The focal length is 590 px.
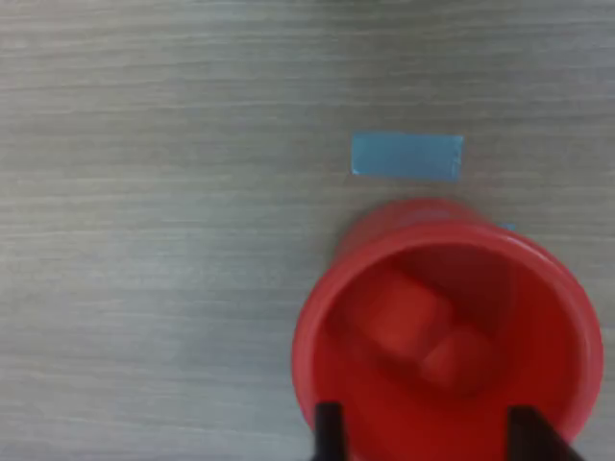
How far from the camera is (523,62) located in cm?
22.5

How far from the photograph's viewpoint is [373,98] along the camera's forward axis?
0.765 ft

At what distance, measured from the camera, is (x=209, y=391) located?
0.28 m

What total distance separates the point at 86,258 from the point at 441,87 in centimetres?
16.9

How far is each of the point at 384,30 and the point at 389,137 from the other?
4.1 centimetres

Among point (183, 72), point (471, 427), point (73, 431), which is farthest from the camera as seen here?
point (73, 431)

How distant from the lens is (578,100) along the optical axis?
0.746 ft

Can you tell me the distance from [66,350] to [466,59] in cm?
21.8

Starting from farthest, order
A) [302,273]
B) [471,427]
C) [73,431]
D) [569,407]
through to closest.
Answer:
1. [73,431]
2. [302,273]
3. [471,427]
4. [569,407]

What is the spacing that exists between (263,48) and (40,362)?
180mm

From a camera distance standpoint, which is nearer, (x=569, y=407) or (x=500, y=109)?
(x=569, y=407)

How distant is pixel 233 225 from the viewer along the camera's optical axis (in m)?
0.25

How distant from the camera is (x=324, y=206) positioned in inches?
9.75

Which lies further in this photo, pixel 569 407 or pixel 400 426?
pixel 400 426

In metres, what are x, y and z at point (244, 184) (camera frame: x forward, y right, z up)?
(0.248, -0.026, 0.020)

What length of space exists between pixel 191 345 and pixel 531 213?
0.16 metres

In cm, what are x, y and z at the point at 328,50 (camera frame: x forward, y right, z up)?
(22.9, 0.8, 7.1)

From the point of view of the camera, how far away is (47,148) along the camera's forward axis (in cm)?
25.0

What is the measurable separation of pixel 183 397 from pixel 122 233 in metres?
0.08

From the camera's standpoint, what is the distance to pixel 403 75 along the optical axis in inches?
9.05

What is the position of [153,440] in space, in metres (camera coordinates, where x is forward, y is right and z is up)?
(0.289, -0.075, -0.101)

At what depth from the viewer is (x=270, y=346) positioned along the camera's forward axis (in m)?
0.27
